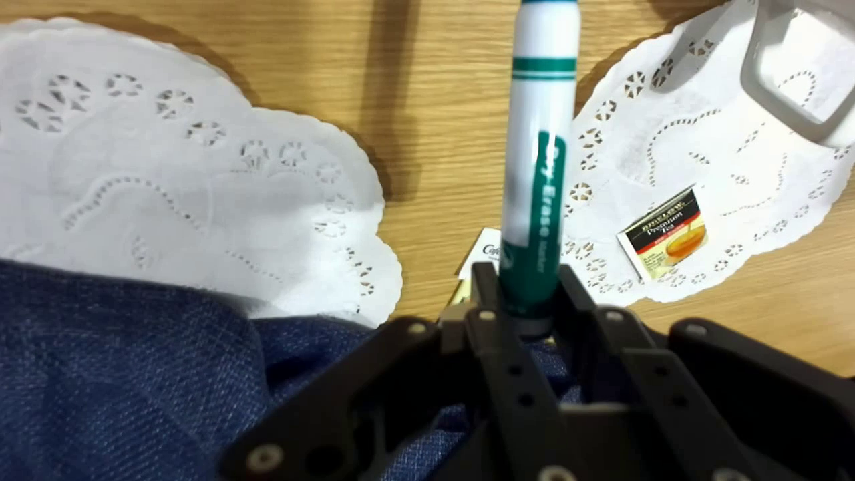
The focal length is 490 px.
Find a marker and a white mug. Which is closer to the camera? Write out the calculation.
Marker: pixel (521, 281), depth ≈ 14.7 cm
White mug: pixel (829, 132), depth ≈ 18.0 cm
Comparison: 14.7 < 18.0
Closer to the camera: marker
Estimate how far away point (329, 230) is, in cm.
23.7
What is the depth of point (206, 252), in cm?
22.8
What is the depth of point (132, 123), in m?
0.183
